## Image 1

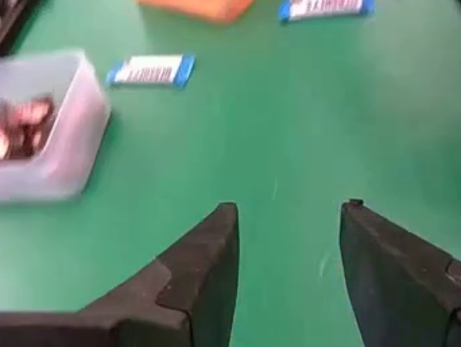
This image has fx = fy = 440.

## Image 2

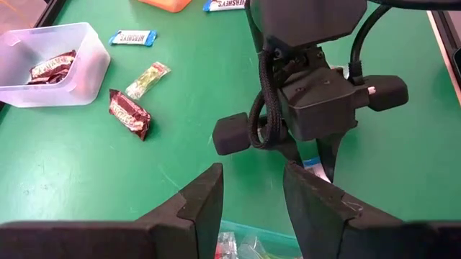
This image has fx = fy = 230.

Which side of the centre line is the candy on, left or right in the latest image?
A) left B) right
A)
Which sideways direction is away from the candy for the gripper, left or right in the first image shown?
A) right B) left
B)
